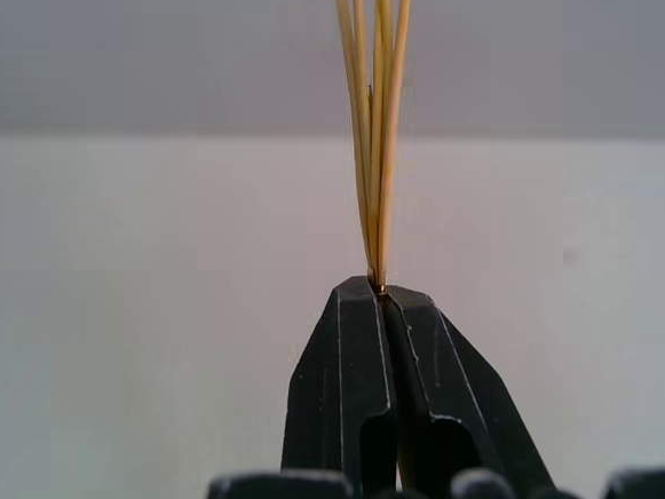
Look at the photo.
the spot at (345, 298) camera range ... 3 inches
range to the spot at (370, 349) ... 3 inches
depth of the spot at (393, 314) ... 3 inches
